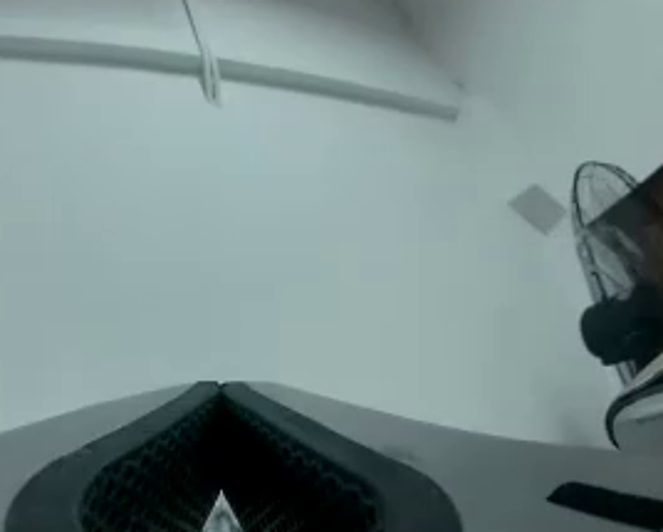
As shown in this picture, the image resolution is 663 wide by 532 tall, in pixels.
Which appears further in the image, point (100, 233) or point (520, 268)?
point (520, 268)

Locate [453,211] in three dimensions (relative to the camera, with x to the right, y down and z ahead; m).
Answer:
(0.410, -0.172, 1.278)

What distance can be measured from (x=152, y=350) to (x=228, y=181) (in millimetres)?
436

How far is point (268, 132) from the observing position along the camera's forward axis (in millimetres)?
990

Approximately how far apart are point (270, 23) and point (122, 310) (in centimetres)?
120.4

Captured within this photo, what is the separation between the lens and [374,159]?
46.62 inches

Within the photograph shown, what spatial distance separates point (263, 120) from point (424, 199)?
56.6 centimetres

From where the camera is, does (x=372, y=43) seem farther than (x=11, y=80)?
Yes

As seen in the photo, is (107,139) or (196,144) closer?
(107,139)

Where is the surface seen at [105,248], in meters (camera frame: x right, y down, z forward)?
(-0.406, -0.022, 0.594)

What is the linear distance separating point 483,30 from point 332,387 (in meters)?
1.772

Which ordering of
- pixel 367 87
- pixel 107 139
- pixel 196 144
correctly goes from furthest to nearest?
1. pixel 367 87
2. pixel 196 144
3. pixel 107 139

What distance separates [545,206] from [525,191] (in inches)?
3.90

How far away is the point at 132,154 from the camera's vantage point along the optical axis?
0.715 metres

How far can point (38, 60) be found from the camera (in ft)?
2.205

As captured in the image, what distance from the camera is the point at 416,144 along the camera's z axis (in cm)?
138.0

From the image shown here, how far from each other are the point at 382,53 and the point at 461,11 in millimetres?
581

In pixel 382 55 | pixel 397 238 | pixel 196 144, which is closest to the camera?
pixel 196 144

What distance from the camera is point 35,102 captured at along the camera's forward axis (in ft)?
2.048

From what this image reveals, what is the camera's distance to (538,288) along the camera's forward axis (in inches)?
53.06

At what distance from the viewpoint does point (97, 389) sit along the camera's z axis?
0.492m

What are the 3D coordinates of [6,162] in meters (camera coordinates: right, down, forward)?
(-0.639, -0.195, 0.535)

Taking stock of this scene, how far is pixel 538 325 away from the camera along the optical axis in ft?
4.068
